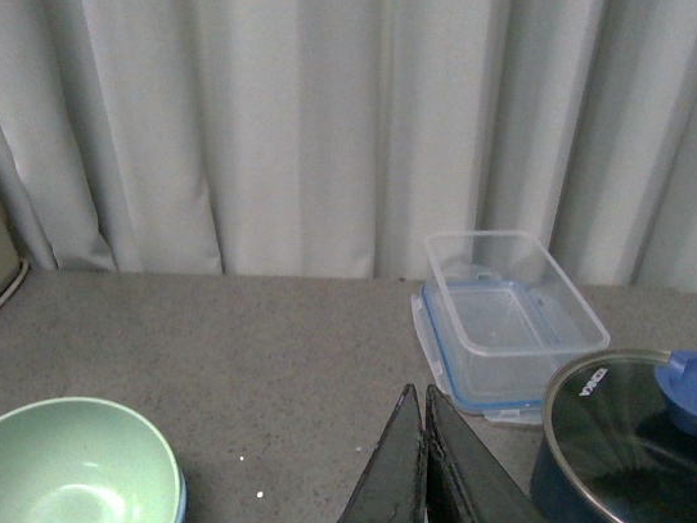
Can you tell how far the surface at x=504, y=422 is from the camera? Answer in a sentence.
It's about 447 mm away.
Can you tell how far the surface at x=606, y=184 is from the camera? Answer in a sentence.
It's about 591 mm away.
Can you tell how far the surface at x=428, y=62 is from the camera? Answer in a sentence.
It's about 522 mm away.
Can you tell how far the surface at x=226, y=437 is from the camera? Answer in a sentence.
It's about 438 mm away.
